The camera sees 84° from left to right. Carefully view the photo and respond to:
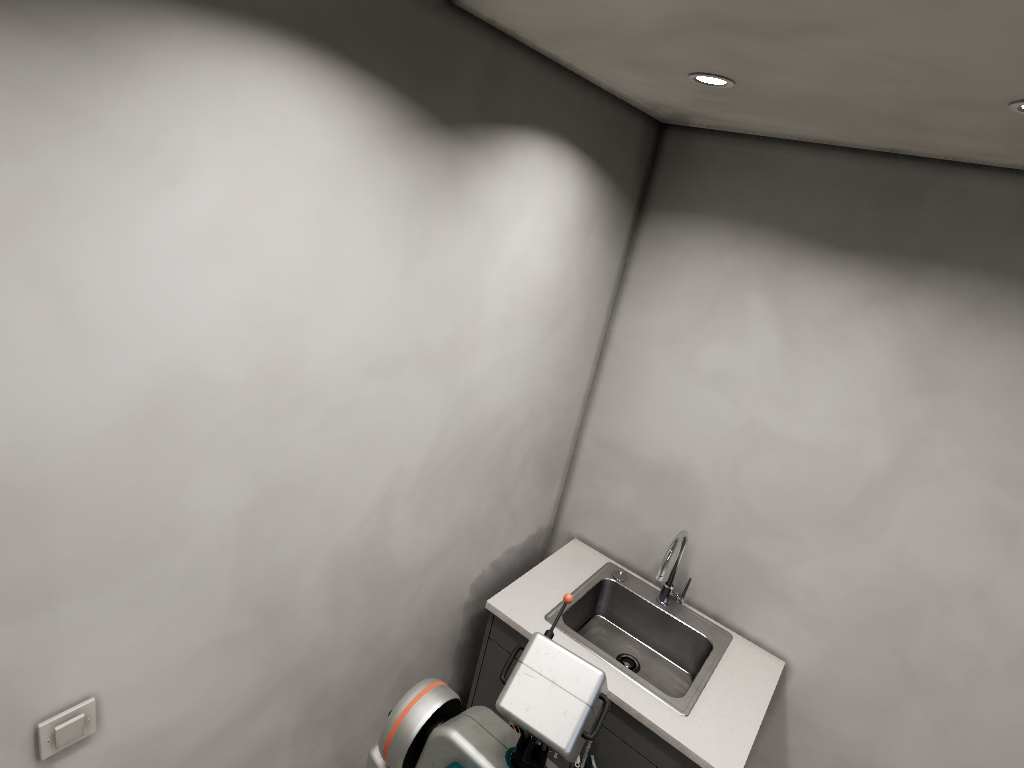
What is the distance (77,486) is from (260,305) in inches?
16.22

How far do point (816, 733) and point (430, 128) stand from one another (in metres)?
2.317

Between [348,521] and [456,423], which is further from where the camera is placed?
[456,423]

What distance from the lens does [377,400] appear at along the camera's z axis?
1.392 metres

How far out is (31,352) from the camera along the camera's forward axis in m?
0.806

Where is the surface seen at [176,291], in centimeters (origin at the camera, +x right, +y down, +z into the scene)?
(-54.7, -15.1, 93.1)

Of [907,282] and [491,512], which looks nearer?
[907,282]

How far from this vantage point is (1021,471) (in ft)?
5.205

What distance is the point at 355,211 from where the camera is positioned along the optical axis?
1.147m

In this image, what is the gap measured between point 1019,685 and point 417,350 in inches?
77.67

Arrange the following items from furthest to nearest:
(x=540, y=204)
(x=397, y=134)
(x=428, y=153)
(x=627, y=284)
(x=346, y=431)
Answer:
(x=627, y=284)
(x=540, y=204)
(x=346, y=431)
(x=428, y=153)
(x=397, y=134)

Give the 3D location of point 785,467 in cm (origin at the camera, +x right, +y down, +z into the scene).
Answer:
(93.4, 28.5, 195.2)

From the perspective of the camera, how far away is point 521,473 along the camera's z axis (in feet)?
7.032

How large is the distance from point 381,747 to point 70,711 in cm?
60.6

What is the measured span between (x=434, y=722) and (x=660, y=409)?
1.340m

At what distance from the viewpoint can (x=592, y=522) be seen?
2448mm

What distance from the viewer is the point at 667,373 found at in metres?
2.153

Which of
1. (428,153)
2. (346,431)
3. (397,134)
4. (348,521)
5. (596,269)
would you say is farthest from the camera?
(596,269)

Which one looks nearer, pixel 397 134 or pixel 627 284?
pixel 397 134

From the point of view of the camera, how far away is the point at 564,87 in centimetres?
152.6

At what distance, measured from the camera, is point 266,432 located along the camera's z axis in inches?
46.04

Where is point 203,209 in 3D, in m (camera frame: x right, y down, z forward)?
(-0.496, -0.280, 0.918)

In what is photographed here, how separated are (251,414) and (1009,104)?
4.908 feet
